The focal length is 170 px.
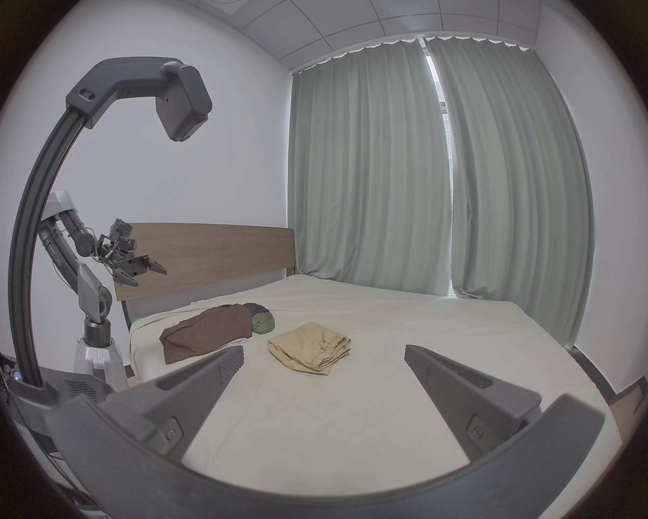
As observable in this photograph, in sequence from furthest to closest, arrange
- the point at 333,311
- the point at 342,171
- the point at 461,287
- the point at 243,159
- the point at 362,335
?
1. the point at 342,171
2. the point at 243,159
3. the point at 461,287
4. the point at 333,311
5. the point at 362,335

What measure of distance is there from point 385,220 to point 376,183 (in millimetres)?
322

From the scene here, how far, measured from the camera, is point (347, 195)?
148.6cm

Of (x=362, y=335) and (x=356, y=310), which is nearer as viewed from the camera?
(x=362, y=335)

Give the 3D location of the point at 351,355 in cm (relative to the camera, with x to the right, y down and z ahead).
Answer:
(9.9, 33.6, 56.9)

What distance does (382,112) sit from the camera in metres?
1.197

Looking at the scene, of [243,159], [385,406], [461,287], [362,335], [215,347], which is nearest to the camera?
[385,406]

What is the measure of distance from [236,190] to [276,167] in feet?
1.845

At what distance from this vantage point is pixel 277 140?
5.133ft

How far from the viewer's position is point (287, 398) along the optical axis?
380mm

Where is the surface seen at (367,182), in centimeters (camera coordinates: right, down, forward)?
(37.6, -65.7, 138.1)

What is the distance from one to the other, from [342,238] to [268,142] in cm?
118.5

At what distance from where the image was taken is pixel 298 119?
156.2 centimetres

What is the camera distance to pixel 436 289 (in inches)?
47.60

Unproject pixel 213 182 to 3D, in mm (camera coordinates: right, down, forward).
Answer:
(-795, -555, 1071)

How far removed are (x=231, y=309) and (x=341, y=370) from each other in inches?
22.89

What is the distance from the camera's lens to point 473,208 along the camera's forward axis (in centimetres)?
99.1

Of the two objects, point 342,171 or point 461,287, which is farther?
point 342,171

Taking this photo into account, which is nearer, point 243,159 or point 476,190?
point 476,190

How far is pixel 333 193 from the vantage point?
1.548 meters

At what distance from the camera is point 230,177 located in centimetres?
118.8

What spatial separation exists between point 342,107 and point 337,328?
1.910 meters

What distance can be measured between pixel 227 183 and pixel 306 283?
1.033m
